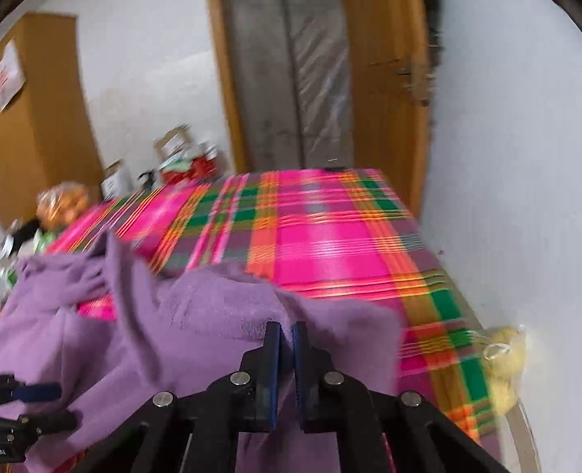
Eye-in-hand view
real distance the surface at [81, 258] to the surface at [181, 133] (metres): 1.23
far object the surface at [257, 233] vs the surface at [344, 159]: surface at [344, 159]
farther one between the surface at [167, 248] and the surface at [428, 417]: surface at [167, 248]
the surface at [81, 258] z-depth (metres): 0.25
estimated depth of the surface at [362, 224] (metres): 0.30
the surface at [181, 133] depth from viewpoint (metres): 1.25
